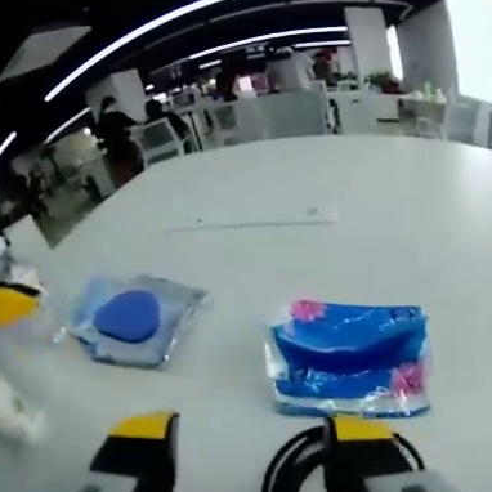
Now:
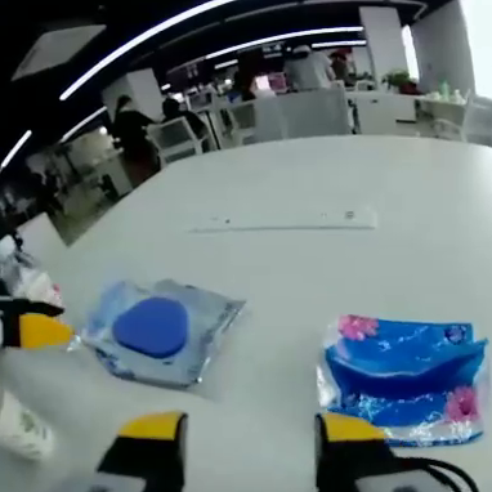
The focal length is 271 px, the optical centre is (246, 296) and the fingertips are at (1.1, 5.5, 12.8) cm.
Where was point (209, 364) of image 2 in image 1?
[175, 345]
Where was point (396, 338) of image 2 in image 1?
[343, 319]
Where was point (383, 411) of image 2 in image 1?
[327, 383]
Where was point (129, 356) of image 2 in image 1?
[108, 342]
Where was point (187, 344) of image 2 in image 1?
[158, 330]
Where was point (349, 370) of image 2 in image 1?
[295, 346]
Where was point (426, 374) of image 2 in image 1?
[368, 349]
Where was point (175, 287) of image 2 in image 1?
[149, 281]
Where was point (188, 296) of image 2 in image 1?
[160, 288]
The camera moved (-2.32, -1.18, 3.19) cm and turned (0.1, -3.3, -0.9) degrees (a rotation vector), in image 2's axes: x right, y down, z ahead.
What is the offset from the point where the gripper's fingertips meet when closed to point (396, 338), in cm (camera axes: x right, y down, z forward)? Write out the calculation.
In image 1: (343, 319)
Lens distortion: too large to triangulate
Depth by eye ≈ 20.4 cm
Right of the camera ≈ 12.8 cm
Down from the camera ≈ 3.5 cm
From the fingertips = (right, down, depth) - fingertips = (12.8, 3.5, 20.4) - (1.1, 5.5, 12.8) = (11.7, -2.0, 7.6) cm
If I closed now, would that point be between the fingertips? no
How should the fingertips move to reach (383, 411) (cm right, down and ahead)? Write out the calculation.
In image 1: (327, 383)
Lens distortion: too large to triangulate
Depth by eye ≈ 16.7 cm
Right of the camera ≈ 10.0 cm
Down from the camera ≈ 8.4 cm
From the fingertips = (right, down, depth) - fingertips = (10.0, 8.4, 16.7) - (1.1, 5.5, 12.8) = (8.9, 2.9, 3.9) cm
If I closed now, would that point be between the fingertips? no
